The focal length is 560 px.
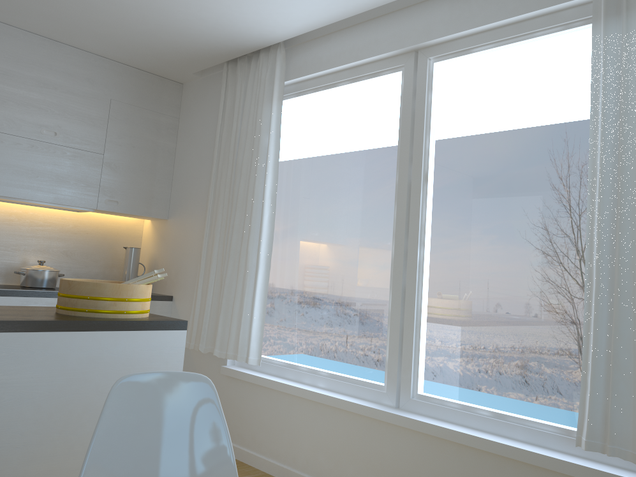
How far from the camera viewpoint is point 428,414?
281cm

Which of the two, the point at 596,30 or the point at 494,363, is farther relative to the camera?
the point at 494,363

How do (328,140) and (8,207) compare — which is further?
(8,207)

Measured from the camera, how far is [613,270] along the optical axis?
86.0 inches

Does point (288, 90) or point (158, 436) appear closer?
point (158, 436)

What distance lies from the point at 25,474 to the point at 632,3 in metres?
2.84

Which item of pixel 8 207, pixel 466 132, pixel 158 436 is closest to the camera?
pixel 158 436

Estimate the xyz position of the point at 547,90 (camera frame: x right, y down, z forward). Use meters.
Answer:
(1.06, -0.68, 2.57)

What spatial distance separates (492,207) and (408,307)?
0.67 metres

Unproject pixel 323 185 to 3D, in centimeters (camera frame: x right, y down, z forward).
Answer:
(4, -33, 352)

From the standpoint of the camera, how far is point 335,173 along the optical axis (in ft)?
11.3

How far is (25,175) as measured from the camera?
381cm

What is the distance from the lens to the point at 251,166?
3754 millimetres

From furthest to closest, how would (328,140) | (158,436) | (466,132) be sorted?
(328,140), (466,132), (158,436)

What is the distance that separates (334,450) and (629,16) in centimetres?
250

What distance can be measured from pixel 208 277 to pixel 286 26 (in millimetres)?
1755

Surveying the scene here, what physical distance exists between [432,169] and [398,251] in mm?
470

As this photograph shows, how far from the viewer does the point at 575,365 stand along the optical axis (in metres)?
2.39

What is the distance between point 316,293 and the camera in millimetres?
3466

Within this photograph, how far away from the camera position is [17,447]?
6.41 feet

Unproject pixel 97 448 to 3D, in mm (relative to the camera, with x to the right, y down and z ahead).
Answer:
(-518, 493, 1361)

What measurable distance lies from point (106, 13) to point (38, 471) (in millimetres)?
2650

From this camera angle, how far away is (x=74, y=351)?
2.08m
